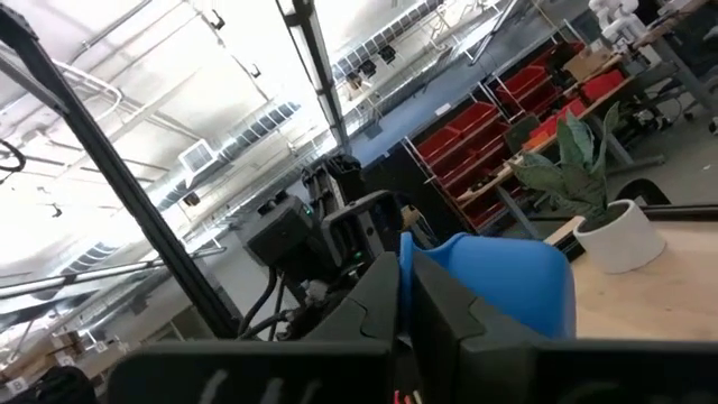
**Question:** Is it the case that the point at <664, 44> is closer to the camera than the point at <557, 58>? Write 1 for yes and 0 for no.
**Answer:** 1

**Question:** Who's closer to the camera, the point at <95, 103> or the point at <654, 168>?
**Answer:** point at <95, 103>

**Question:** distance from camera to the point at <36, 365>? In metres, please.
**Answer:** 2.7

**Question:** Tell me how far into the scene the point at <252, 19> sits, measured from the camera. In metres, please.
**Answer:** 2.8

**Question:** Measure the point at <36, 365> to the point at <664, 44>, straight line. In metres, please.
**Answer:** 5.3

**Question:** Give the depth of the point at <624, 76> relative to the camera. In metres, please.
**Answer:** 3.0

